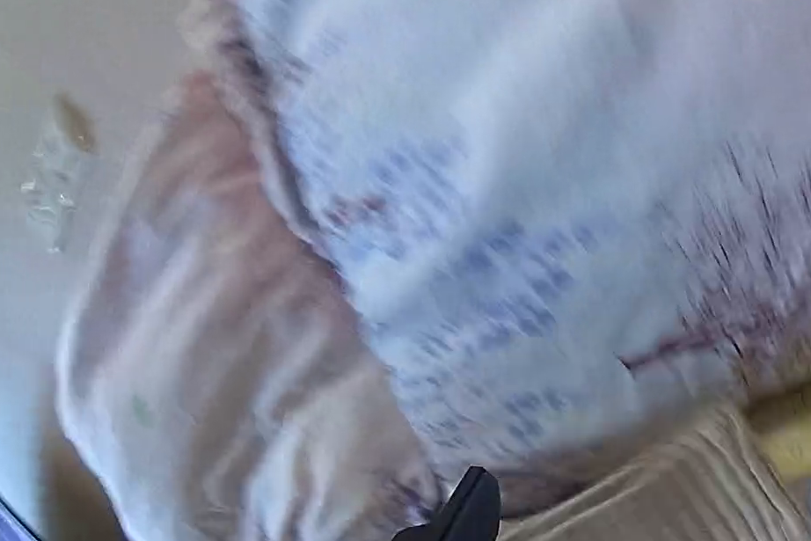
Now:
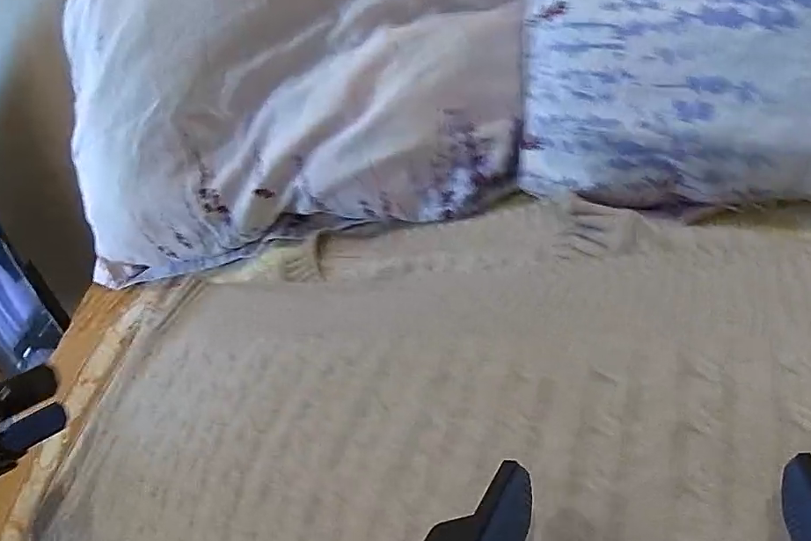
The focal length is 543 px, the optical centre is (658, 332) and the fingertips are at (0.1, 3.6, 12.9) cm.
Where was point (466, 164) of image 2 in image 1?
[411, 503]
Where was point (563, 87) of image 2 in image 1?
[429, 439]
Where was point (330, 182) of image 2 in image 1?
out of view
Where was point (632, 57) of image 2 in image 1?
[457, 402]
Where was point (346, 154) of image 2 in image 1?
[322, 524]
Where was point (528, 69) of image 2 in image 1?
[406, 417]
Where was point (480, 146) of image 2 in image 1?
[412, 487]
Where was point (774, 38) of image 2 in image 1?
[544, 339]
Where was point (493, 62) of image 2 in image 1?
[382, 414]
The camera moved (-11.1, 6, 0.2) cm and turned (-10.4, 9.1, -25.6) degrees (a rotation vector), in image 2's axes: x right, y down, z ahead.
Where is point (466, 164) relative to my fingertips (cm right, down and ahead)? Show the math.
In image 1: (411, 503)
Lens distortion: too large to triangulate
Depth by eye ≈ 27.2 cm
Right of the camera ≈ -10.4 cm
Down from the camera ≈ -9.1 cm
From the fingertips = (right, down, depth) − fingertips = (-10.4, -9.1, 27.2) − (0.1, 3.6, 12.9) = (-10.5, -12.7, 14.3) cm
Between the fingers? no
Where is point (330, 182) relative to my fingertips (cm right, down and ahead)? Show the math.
In image 1: out of view, so can't triangulate
Depth by eye ≈ 26.4 cm
Right of the camera ≈ -19.0 cm
Down from the camera ≈ -8.7 cm
From the fingertips = (right, down, depth) − fingertips = (-19.0, -8.7, 26.4) − (0.1, 3.6, 12.9) = (-19.1, -12.3, 13.5) cm
Between the fingers? no
